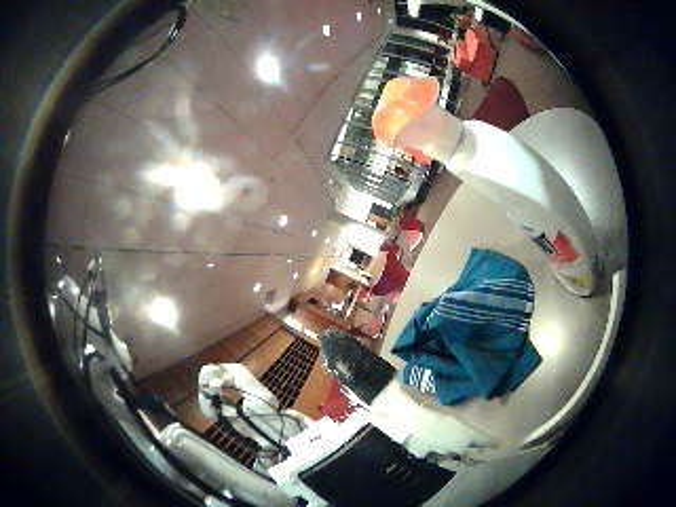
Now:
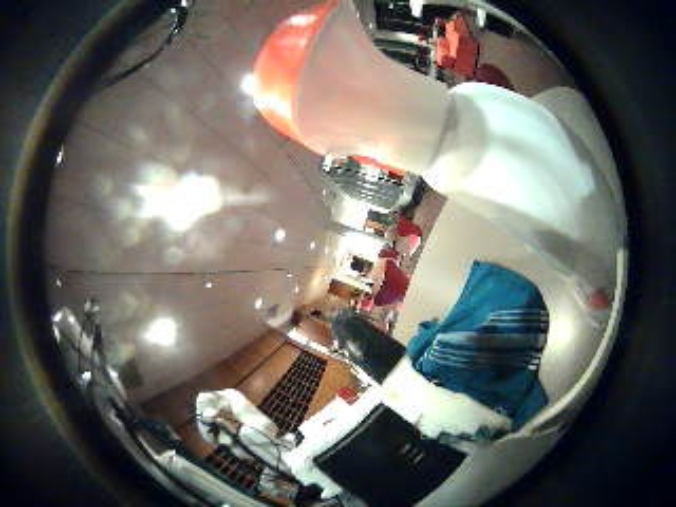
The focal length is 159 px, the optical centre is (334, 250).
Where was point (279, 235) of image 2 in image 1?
[282, 221]
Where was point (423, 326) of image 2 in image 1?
[423, 305]
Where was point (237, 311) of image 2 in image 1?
[236, 293]
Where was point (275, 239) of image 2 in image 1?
[278, 225]
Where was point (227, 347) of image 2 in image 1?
[223, 329]
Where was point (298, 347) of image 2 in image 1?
[293, 333]
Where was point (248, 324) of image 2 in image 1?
[245, 307]
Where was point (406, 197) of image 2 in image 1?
[411, 193]
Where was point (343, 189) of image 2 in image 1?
[349, 180]
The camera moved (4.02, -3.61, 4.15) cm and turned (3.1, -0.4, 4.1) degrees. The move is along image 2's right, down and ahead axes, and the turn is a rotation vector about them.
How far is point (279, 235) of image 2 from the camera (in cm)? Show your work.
Match in image 1: (282, 221)
Lens distortion: small
Corrected for the turn = (282, 221) rotated by (-3.1, 0.4, -4.1) degrees = (282, 234)
Shift in x = 282 - 279 = 3 px, too small to triangulate
Estimated depth ≈ 304.3 cm
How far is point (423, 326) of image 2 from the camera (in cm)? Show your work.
Match in image 1: (423, 305)
Lens distortion: too large to triangulate
Estimated depth ≈ 36.2 cm
